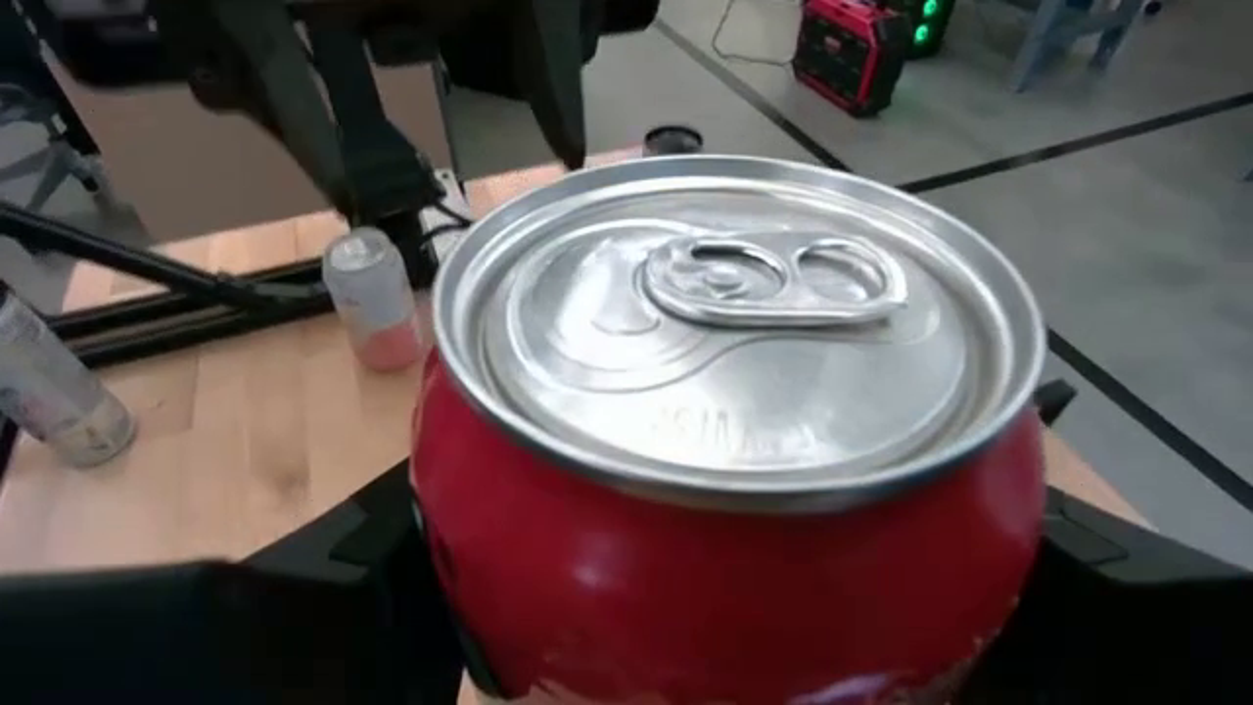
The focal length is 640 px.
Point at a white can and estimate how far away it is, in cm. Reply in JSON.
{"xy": [363, 265], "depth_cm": 51.5}
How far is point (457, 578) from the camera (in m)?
0.06
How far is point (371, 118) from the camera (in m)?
0.55
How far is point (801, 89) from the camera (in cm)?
283.4
